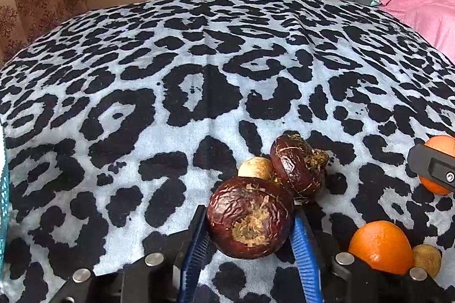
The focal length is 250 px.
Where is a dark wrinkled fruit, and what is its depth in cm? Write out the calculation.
Pixel: (249, 210)
Opposite edges: (206, 212), (291, 223)
Span in pixels = √((291 − 206)² + (223 − 212)²) = 86 px
Physical span ≈ 3.8 cm
Distance = focal length × physical span ÷ span in pixels = 250 × 3.8 ÷ 86 = 11.0 cm
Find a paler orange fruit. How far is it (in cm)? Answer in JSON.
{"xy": [379, 243], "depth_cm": 10.7}
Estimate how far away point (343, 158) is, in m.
0.173
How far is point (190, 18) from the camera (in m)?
0.303
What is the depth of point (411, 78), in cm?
25.0
